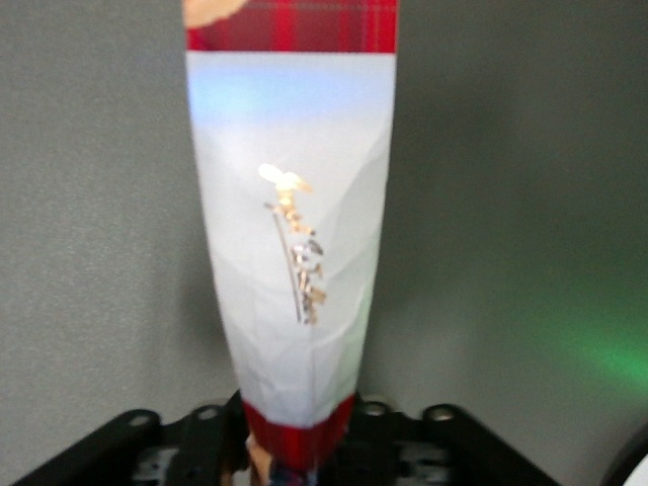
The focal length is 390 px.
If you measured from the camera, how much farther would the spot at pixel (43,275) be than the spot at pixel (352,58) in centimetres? 7.4
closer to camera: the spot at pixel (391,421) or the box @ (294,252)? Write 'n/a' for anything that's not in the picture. box @ (294,252)
